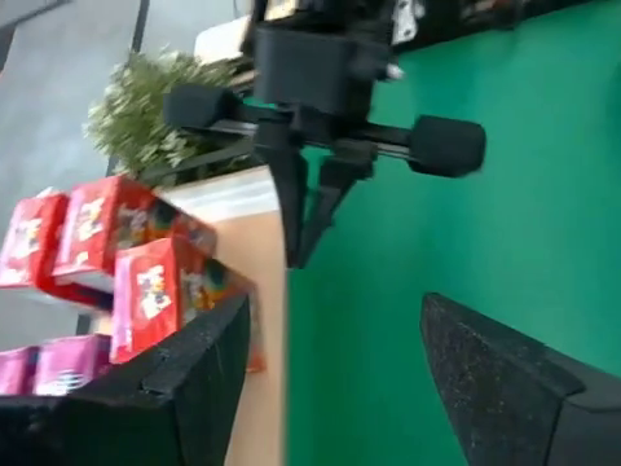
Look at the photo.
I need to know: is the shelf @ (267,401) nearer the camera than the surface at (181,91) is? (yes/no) no
